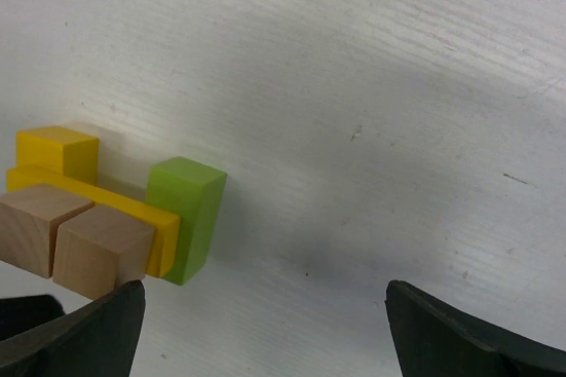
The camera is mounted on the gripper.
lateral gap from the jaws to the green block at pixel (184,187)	Left by 33 millimetres.
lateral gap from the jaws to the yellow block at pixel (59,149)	Left by 88 millimetres.
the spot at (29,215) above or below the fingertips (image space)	Above.
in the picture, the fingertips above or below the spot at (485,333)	Above.
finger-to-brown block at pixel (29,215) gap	87 millimetres.
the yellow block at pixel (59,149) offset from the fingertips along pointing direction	54 millimetres.
